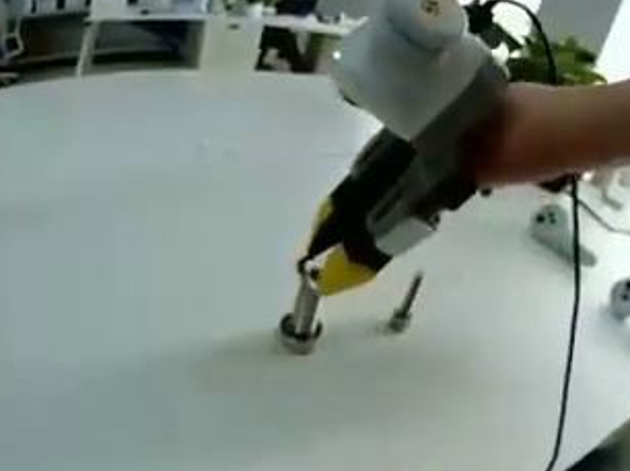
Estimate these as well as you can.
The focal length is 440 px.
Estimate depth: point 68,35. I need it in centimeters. I'd estimate 392.9 centimeters.
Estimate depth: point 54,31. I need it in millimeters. Around 3823 millimeters.
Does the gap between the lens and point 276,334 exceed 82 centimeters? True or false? False.
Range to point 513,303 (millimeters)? Approximately 473 millimeters.
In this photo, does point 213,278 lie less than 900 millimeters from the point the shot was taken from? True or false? True.
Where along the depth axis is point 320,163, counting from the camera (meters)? It's about 0.683 meters away.
